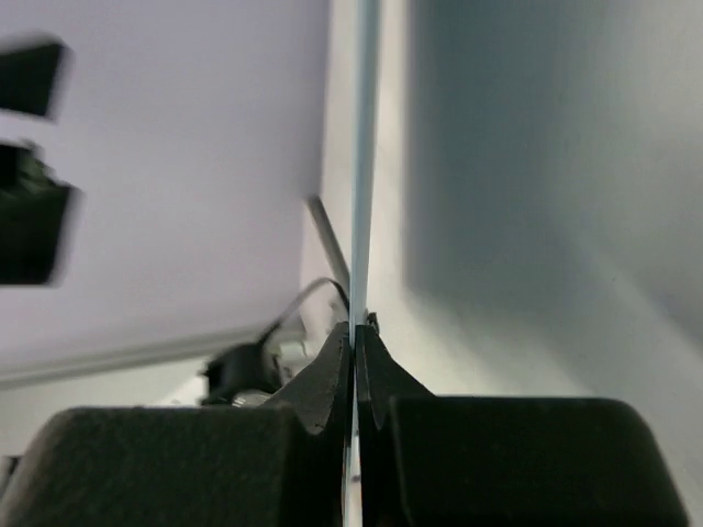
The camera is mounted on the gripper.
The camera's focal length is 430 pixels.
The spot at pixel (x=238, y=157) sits 59.9 cm from the camera.
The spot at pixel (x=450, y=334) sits 28.4 cm from the camera.
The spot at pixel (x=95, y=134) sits 52.4 cm from the camera.
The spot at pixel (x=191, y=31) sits 47.7 cm from the camera.
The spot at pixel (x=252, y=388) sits 44.3 cm from the camera.
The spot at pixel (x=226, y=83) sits 52.7 cm from the camera.
